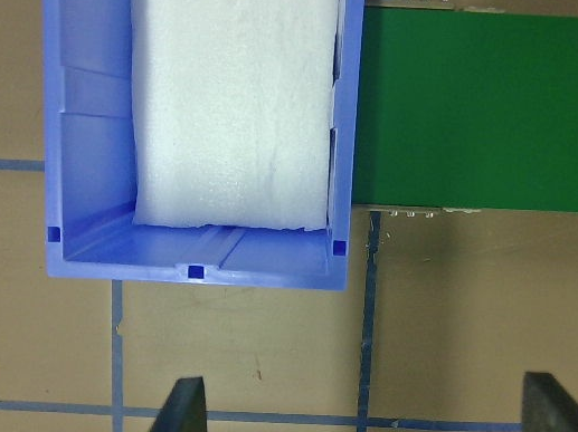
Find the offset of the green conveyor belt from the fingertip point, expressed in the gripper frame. 12.7 centimeters to the right / 10.0 centimeters up / 25.2 centimeters forward
